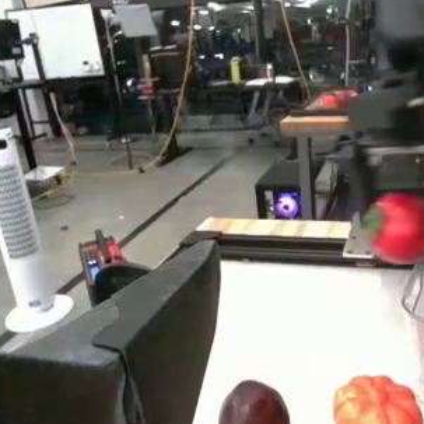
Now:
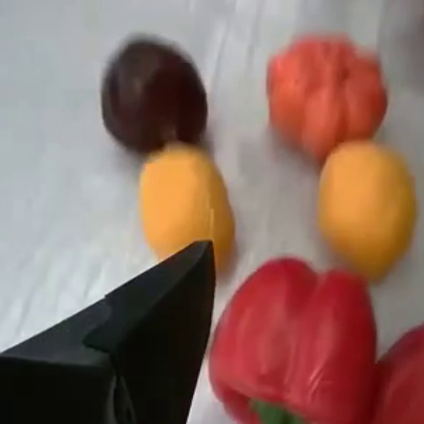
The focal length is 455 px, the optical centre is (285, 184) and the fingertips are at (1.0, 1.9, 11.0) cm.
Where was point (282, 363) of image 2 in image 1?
out of view
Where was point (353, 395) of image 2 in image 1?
out of view
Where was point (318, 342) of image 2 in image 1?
out of view
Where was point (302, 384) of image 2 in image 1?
out of view
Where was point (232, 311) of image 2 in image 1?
out of view
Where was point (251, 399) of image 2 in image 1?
out of view
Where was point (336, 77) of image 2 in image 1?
[381, 400]
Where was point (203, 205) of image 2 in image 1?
out of view
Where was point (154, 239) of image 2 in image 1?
out of view
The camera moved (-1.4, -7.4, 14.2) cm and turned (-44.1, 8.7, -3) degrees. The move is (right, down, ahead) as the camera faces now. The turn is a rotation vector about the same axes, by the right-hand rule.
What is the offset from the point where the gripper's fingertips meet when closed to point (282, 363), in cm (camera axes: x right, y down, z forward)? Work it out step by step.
Same point in image 1: out of view, so can't triangulate
Depth by eye ~ 18.9 cm
Right of the camera = (x - centre x) * depth / focal length = (282 - 285) * 18.9 / 455 = -0.1 cm
Down from the camera = (y - centre y) * depth / focal length = (363 - 184) * 18.9 / 455 = 7.4 cm
From the fingertips = (right, down, depth) - fingertips = (-0.1, 7.4, 18.9) - (1.0, 1.9, 11.0) = (-1.1, 5.5, 7.9) cm
Between the fingers? no
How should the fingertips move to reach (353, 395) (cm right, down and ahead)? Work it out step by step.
Same point in image 1: out of view, so can't triangulate
Depth by eye ~ 18.9 cm
Right of the camera = (x - centre x) * depth / focal length = (353 - 285) * 18.9 / 455 = 2.8 cm
Down from the camera = (y - centre y) * depth / focal length = (395 - 184) * 18.9 / 455 = 8.8 cm
From the fingertips = (right, down, depth) - fingertips = (2.8, 8.8, 18.9) - (1.0, 1.9, 11.0) = (1.8, 6.9, 7.9) cm
Between the fingers? no
